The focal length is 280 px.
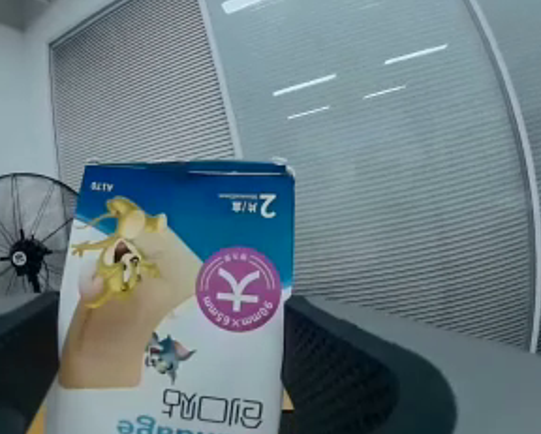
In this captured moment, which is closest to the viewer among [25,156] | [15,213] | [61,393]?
[61,393]

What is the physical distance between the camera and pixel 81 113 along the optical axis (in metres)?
1.256

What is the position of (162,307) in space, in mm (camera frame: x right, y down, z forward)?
(-35, 32, 91)

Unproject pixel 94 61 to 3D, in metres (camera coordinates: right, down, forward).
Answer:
(-0.931, -0.863, 1.198)

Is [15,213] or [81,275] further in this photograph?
[15,213]

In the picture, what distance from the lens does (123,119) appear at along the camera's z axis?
1.219 m

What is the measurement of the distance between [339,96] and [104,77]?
1181 millimetres

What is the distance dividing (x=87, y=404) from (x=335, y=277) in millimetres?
1132

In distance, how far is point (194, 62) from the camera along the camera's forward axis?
112.1 cm

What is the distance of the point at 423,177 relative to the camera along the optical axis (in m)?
1.052

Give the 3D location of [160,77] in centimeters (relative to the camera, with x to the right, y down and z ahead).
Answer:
(-49.0, -65.6, 115.6)

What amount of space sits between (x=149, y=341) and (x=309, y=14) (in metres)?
1.277

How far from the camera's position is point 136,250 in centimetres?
9.1

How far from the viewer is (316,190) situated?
3.673ft

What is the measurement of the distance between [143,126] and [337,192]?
91.3cm

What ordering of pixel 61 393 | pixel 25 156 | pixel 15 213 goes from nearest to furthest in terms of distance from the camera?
1. pixel 61 393
2. pixel 15 213
3. pixel 25 156

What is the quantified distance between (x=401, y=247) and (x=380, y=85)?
0.593 meters

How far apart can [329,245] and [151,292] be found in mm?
1086

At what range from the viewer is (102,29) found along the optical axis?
3.807 feet

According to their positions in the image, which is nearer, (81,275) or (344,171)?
(81,275)

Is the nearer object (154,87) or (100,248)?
(100,248)

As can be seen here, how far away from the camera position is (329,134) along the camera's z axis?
1082 mm

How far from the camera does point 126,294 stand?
89 millimetres
